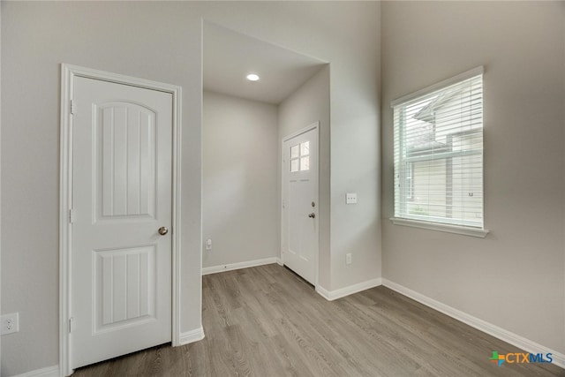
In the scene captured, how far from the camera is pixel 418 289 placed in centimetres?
245

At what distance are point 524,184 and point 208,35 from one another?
2.94m

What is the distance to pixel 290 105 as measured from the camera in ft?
11.1

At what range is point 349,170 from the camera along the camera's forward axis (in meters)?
2.63

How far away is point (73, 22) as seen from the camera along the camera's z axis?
1.48 m

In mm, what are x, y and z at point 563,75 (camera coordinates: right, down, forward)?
(1957, -786, 1530)

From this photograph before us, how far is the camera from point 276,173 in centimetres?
379

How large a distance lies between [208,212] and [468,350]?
3.10 meters

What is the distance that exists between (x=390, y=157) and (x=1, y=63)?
3389 millimetres

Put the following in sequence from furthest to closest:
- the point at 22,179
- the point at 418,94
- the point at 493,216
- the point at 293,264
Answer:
the point at 293,264 → the point at 418,94 → the point at 493,216 → the point at 22,179

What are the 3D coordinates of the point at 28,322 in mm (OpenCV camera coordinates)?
(-1595, 843, 1382)

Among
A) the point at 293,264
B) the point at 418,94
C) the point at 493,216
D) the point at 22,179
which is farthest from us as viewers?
the point at 293,264

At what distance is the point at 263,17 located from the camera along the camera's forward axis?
215 cm

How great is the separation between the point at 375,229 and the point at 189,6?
9.91 feet

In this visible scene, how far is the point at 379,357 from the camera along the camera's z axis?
1651mm

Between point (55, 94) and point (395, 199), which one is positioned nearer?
point (55, 94)

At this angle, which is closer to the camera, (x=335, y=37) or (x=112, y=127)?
(x=112, y=127)

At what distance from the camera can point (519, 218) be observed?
1.73m

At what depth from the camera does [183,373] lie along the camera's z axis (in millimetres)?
1488

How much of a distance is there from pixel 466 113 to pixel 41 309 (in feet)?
11.9

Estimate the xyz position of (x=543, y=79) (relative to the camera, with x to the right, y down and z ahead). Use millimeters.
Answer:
(1916, -798, 1615)

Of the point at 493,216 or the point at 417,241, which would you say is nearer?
the point at 493,216

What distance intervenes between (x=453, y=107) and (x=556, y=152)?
0.85 meters
